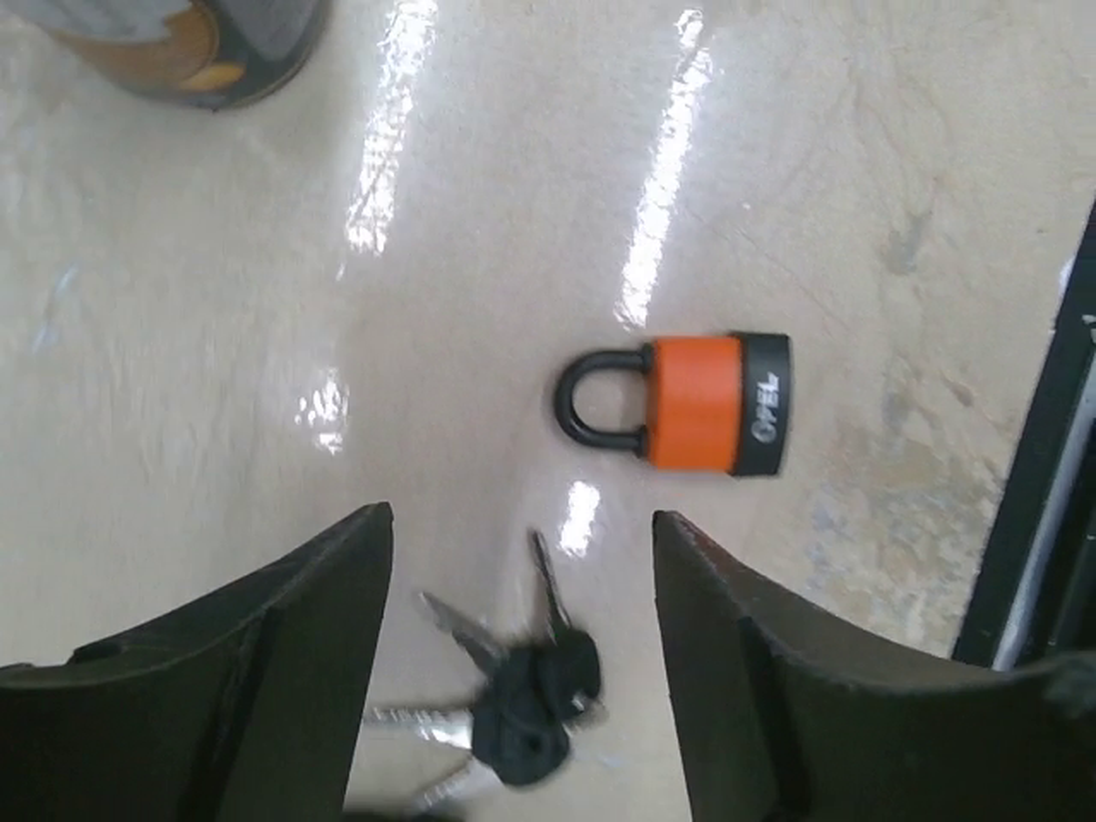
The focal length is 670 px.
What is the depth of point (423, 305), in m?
0.202
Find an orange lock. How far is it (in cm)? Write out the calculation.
Location: (716, 389)
Edges: (553, 404), (790, 404)
Size in the image = 790 - 553 = 237 px
True size ≈ 7.2 cm
Depth = focal length × true size / size in the image = 670 × 7.2 / 237 = 20.4 cm
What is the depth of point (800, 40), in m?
0.210
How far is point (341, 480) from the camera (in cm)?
20.6
